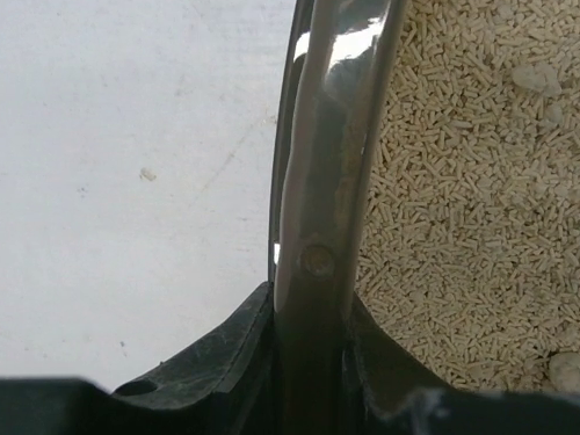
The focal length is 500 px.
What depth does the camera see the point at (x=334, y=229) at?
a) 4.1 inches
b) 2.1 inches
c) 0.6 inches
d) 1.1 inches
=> a
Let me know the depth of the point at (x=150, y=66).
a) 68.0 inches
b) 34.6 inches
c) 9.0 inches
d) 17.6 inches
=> c
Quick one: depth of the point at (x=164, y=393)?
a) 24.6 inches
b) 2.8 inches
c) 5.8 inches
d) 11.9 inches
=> b
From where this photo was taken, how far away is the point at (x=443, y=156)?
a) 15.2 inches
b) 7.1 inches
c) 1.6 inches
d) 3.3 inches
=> b
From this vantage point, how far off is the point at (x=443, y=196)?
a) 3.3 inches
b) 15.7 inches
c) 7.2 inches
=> c
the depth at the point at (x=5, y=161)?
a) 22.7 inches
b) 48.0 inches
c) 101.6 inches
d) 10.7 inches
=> d
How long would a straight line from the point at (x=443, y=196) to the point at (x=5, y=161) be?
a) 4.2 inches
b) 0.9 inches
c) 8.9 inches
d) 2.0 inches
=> c
